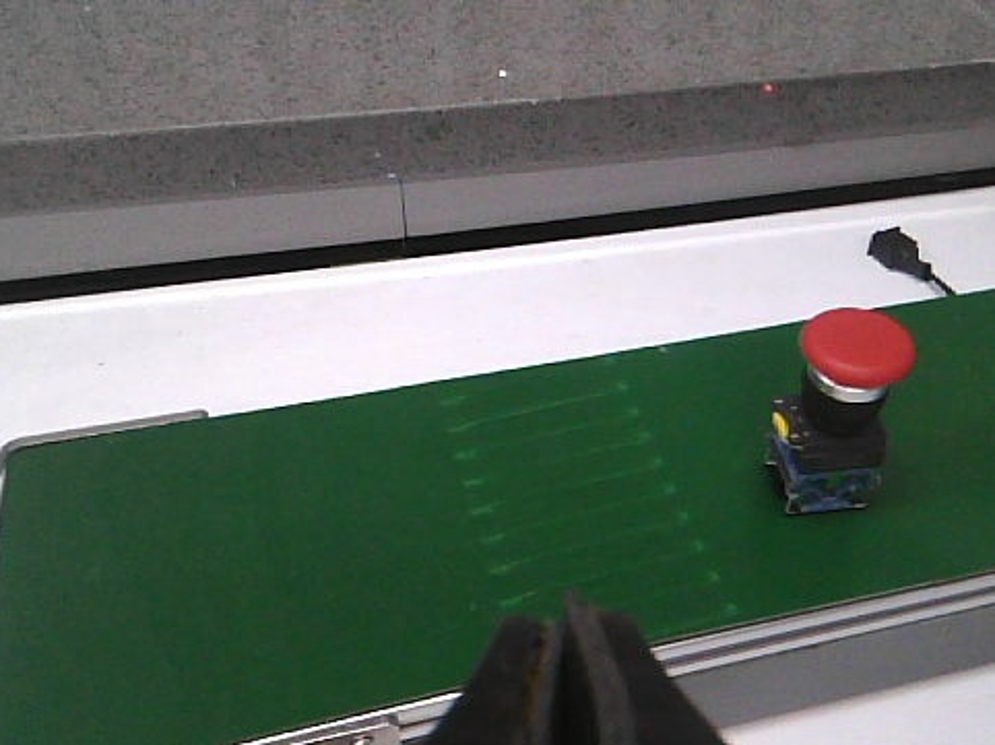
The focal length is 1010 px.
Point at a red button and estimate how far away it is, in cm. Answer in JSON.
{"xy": [859, 349], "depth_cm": 34.0}
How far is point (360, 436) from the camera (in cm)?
40.8
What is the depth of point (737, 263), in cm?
61.0
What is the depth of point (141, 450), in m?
0.40
